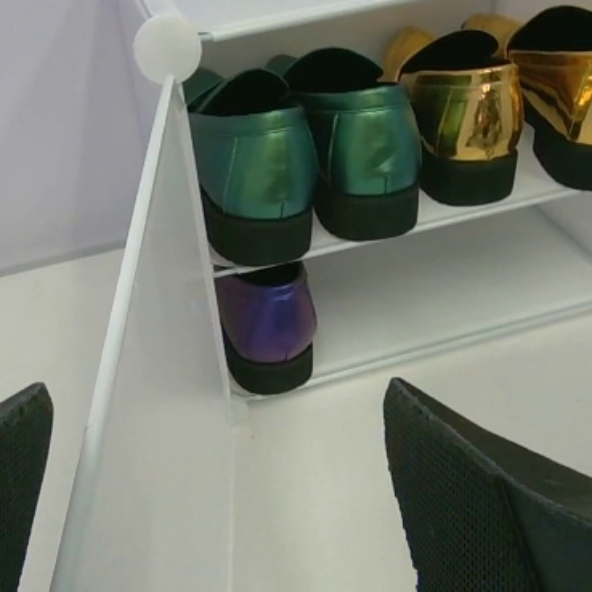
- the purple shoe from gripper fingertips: 13.9 inches.
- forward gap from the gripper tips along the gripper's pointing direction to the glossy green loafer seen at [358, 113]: 11.6 inches.
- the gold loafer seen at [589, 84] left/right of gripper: Right.
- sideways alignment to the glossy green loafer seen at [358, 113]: Right 3.8 inches.
